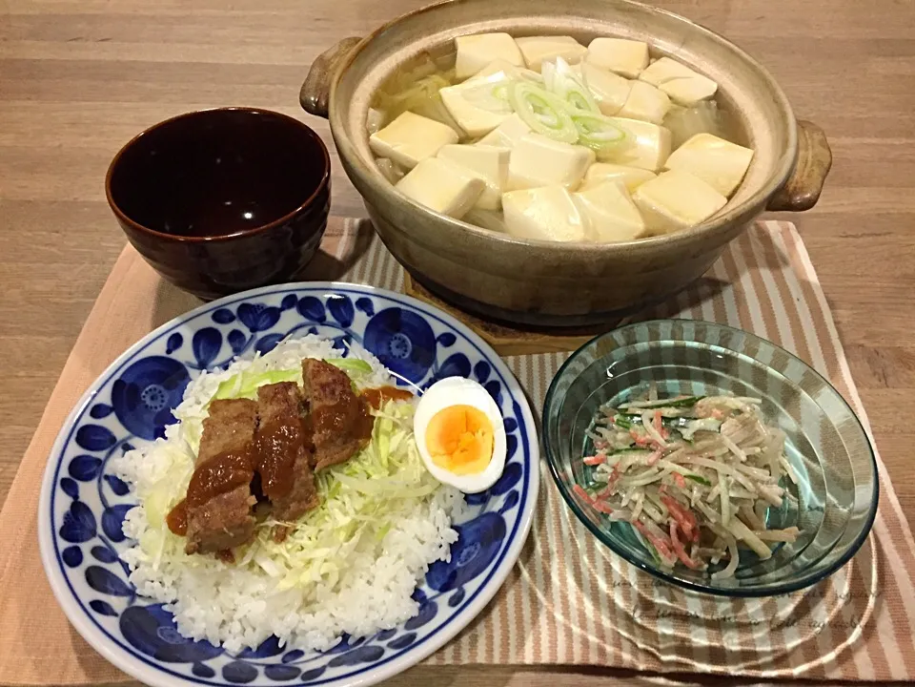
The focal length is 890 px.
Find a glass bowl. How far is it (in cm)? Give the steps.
Position in the image: (783, 405)
Endpoints: (566, 363), (872, 520)
Size in the image = √((872 - 566)² + (520 - 363)²) = 344 px
Actual size ≈ 16.0 cm
Distance from the camera = focal length × actual size / size in the image = 890 × 16.0 / 344 = 41.4 cm
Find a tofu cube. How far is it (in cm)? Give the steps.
Position in the image: (712, 161)
Endpoints: (671, 153), (746, 169)
Size in the image = √((746 - 671)² + (169 - 153)²) = 77 px
Actual size ≈ 3.9 cm
Distance from the camera = focal length × actual size / size in the image = 890 × 3.9 / 77 = 45.1 cm
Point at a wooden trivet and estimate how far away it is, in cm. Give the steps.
Position in the image: (506, 332)
Endpoints: (403, 290), (619, 324)
Size in the image = √((619 - 403)² + (324 - 290)²) = 219 px
Actual size ≈ 11.4 cm
Distance from the camera = focal length × actual size / size in the image = 890 × 11.4 / 219 = 46.3 cm
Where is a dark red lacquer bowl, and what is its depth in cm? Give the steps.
Position in the image: (223, 197)
Endpoints: (109, 199), (330, 197)
Size in the image = √((330 - 109)² + (199 - 197)²) = 221 px
Actual size ≈ 12.1 cm
Distance from the camera = focal length × actual size / size in the image = 890 × 12.1 / 221 = 48.7 cm
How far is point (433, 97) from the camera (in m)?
0.494
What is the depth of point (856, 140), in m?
0.659
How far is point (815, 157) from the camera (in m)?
0.439
